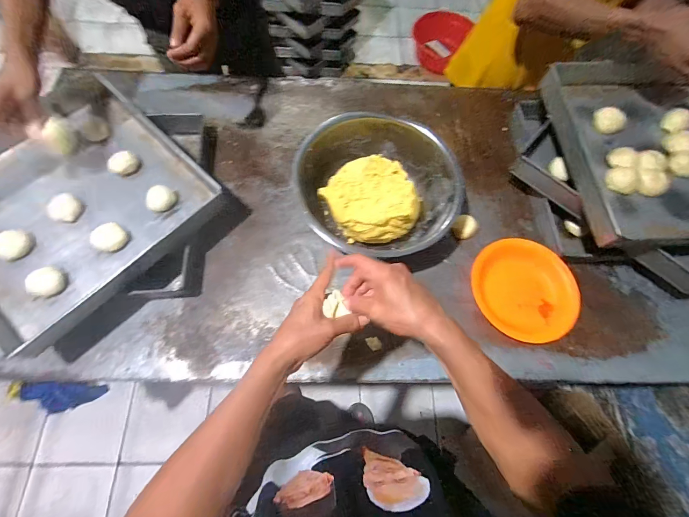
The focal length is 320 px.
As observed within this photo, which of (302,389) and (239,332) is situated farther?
(302,389)

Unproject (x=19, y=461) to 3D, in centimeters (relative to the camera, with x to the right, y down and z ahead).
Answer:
(-119.5, 74.8, 118.8)

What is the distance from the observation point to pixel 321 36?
5.606 feet

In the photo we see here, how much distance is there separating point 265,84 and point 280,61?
1050 millimetres

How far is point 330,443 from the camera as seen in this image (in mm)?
373

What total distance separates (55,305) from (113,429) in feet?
3.049

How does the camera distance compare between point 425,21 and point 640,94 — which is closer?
point 640,94

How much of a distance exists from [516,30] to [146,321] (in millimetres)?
1128

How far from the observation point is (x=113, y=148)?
2.383ft

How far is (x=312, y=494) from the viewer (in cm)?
28.9

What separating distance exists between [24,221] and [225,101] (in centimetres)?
52.9

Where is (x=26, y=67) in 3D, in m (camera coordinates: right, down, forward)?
(-0.551, -0.331, 0.559)

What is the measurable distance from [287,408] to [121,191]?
0.973m

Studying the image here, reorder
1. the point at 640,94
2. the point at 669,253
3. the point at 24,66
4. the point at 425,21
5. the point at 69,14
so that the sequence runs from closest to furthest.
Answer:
the point at 24,66 < the point at 669,253 < the point at 640,94 < the point at 69,14 < the point at 425,21

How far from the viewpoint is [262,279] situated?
715 mm

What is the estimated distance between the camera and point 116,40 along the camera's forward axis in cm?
187.1

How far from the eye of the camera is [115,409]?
1.269 m

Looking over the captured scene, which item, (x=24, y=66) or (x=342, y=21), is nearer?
(x=24, y=66)

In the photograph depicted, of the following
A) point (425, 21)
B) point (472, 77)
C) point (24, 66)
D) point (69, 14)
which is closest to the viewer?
point (24, 66)

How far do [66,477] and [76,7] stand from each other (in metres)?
2.241

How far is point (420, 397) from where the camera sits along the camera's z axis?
48.64 inches

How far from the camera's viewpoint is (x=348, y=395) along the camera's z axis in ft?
4.306

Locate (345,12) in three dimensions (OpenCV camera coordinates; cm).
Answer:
(0.7, -133.3, 174.7)
